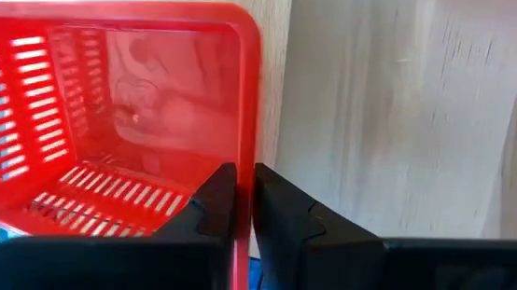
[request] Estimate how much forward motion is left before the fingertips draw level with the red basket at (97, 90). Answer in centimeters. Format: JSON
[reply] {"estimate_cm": 7.8}
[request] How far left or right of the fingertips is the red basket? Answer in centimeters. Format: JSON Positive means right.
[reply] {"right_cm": -8.3}
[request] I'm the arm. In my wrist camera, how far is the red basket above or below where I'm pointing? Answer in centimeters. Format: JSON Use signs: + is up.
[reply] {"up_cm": 1.4}
